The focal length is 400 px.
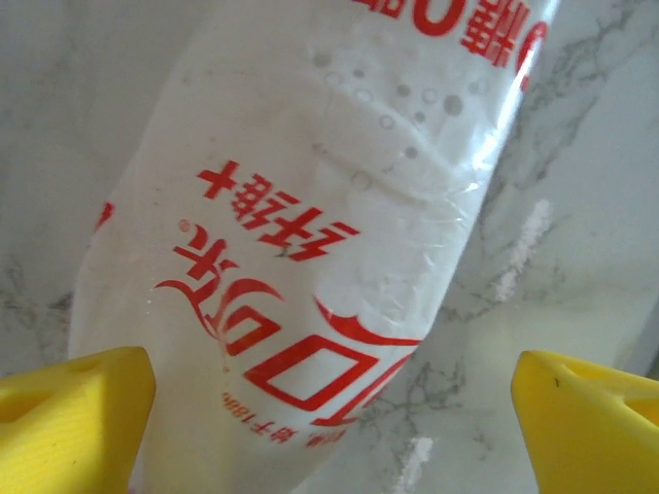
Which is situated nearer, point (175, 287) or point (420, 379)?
point (175, 287)

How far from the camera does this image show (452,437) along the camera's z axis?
0.12 m

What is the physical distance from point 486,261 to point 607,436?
2.16 inches

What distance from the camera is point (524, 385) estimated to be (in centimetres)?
9.1

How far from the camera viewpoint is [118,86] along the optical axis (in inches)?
4.56

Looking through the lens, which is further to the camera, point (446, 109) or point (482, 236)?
point (482, 236)

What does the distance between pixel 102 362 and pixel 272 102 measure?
6.2 cm

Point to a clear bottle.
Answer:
(309,237)

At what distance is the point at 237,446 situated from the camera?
0.07 metres

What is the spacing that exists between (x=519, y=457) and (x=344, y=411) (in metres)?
0.07

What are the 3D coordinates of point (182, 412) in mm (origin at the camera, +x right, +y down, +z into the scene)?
(-29, 34, 81)

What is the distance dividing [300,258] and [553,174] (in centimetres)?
8.4

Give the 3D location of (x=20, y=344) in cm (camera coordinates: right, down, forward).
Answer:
(-9.2, 3.0, 11.9)

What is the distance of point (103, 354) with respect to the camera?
0.09 m

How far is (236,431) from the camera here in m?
0.07

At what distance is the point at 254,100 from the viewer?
0.238 ft

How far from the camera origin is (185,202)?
0.08 metres
